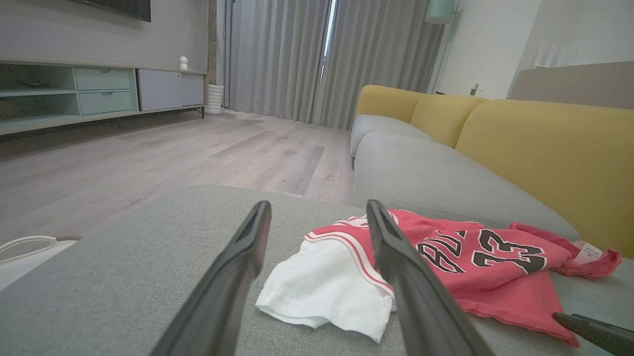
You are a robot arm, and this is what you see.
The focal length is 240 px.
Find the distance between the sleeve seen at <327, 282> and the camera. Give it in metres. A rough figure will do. 0.25 m
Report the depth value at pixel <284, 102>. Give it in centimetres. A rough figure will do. 359 cm
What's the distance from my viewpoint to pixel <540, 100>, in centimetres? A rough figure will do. 133 cm
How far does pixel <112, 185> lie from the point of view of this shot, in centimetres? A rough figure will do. 110 cm
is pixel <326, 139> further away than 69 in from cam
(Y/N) Y
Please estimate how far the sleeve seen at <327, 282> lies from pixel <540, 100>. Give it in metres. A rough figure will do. 1.77 m
